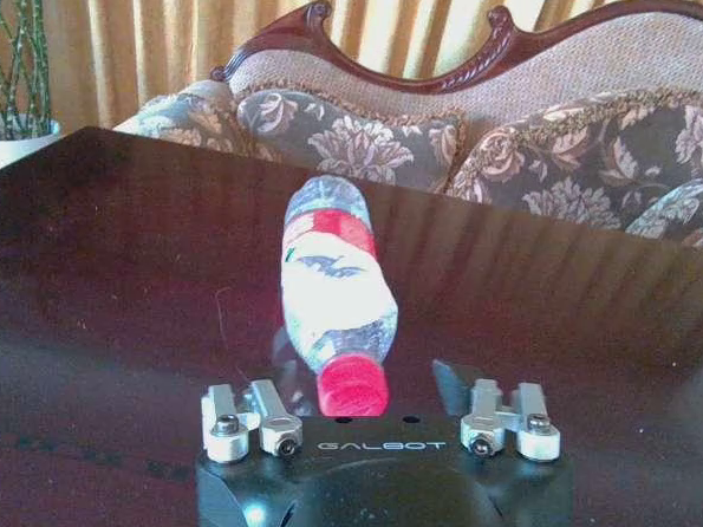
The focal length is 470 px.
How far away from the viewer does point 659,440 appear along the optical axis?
27.7 cm

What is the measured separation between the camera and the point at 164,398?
24.1 centimetres

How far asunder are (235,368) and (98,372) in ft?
0.24

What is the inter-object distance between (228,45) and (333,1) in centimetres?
51.1

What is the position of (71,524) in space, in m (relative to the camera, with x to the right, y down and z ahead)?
(-0.113, 0.105, 0.184)

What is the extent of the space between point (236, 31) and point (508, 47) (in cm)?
117.7

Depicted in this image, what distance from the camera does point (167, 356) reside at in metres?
0.27

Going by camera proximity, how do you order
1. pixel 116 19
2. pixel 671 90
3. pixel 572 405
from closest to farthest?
pixel 572 405, pixel 671 90, pixel 116 19

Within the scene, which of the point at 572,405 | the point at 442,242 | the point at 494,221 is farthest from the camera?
the point at 494,221

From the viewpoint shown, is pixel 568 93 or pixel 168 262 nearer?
pixel 168 262

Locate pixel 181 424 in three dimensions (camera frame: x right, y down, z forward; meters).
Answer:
(-0.085, 0.081, 0.230)

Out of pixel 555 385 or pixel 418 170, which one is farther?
pixel 418 170

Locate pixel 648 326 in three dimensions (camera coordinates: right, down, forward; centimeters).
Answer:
(23.8, 5.1, 37.5)

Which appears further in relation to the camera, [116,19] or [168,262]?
[116,19]

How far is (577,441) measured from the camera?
0.870ft

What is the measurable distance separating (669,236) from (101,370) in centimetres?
132.8

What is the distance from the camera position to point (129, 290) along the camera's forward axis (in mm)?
304

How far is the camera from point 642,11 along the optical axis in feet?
4.67

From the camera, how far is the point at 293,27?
1505 mm

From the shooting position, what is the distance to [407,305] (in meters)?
0.34

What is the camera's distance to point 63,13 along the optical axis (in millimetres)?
2005

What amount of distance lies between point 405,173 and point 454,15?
0.93 meters

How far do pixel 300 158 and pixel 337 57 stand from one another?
16.44 inches
